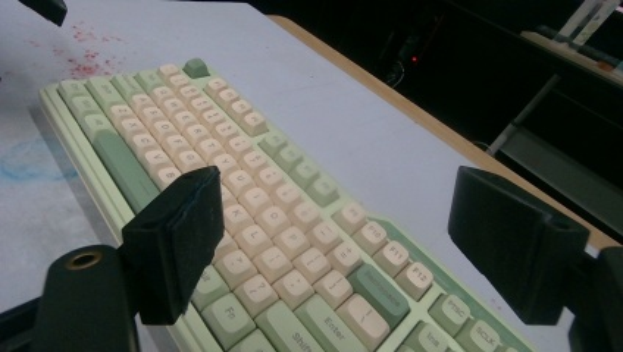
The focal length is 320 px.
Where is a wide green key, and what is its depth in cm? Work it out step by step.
Position in the image: (371, 283)
Endpoints: (370, 302), (390, 283)
Apparent span = sqrt((390 - 370)^2 + (302 - 283)^2) = 28 px
Real span: about 1.6 cm
Depth = focal length * real span / apparent span = 320 * 1.6 / 28 = 18.3 cm
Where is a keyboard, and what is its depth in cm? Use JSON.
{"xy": [321, 282], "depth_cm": 18.1}
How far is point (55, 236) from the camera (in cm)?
18.5
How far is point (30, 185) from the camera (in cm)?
20.4
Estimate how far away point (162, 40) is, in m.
0.395
